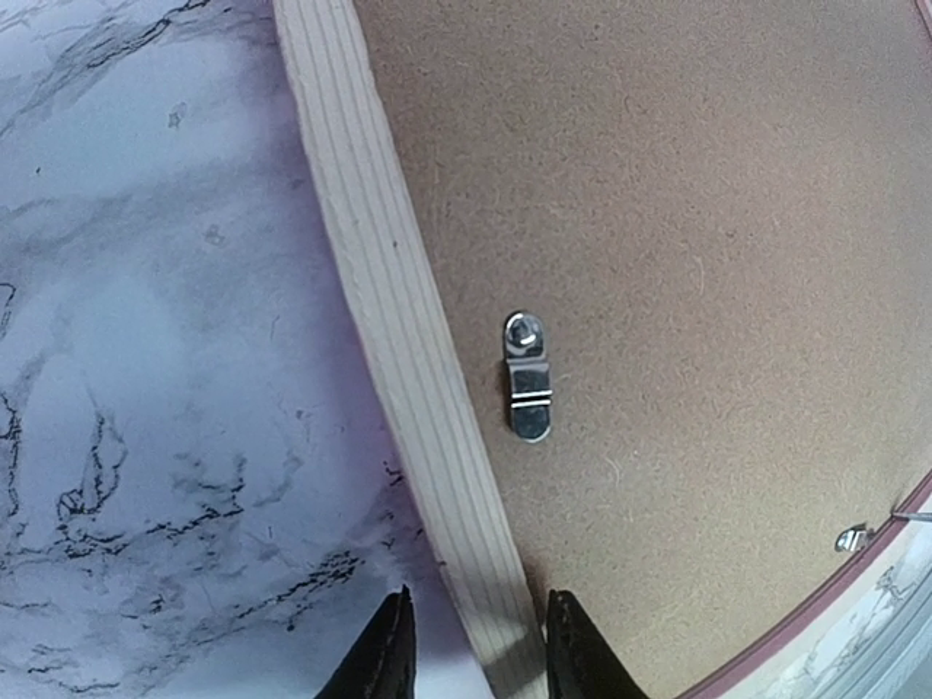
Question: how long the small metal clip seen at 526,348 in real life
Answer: 25 millimeters.

